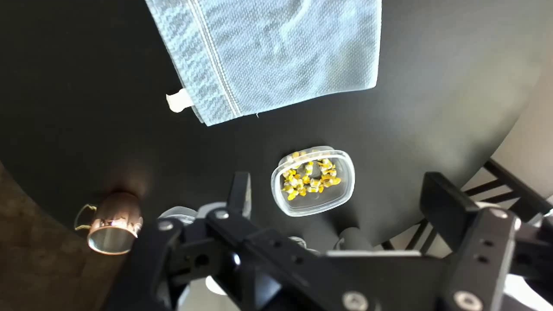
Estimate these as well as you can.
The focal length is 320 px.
### Let me know the depth of the point at x=160, y=96. Measure in metres.
0.548

### Which of the point at x=58, y=100 or the bowl @ x=314, y=187 is the shorter distance from the camera?
point at x=58, y=100

### Find which of the point at x=501, y=125 and the point at x=340, y=141 lies farther from the camera.
point at x=501, y=125

### What depth would a depth sensor at the camera report for the point at x=451, y=96? Measure in metres.
0.695

### camera to the point at x=257, y=17 distance pls
Measure in metres.
0.468

### Camera distance of the point at x=409, y=161? Measure in metres.
0.805

